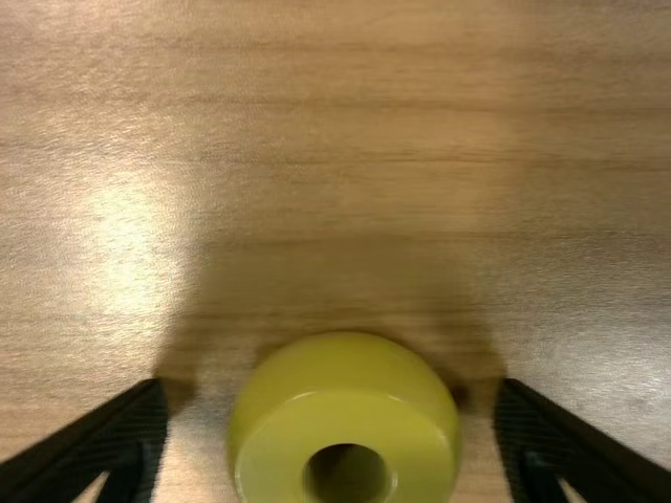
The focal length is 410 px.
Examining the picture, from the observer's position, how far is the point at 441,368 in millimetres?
94

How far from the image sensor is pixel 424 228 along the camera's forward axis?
83mm

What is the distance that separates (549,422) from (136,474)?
71 millimetres

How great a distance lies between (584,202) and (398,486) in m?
0.07

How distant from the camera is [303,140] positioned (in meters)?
0.08

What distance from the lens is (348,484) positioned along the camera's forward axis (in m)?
0.09

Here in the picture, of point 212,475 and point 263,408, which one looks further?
point 212,475

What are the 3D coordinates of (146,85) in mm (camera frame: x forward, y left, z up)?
(75, 34, 31)

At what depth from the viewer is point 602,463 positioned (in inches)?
2.22

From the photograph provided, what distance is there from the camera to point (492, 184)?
0.08 m

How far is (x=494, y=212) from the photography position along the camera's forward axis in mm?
82

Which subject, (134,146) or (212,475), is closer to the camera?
(134,146)

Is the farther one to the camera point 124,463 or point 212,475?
point 212,475

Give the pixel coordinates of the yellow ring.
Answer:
(346,414)

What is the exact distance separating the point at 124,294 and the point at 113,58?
0.05m

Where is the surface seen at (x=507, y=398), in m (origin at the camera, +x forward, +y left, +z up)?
(0.088, -0.039, -0.032)

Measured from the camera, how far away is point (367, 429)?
0.07 meters

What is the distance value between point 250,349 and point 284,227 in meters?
0.03
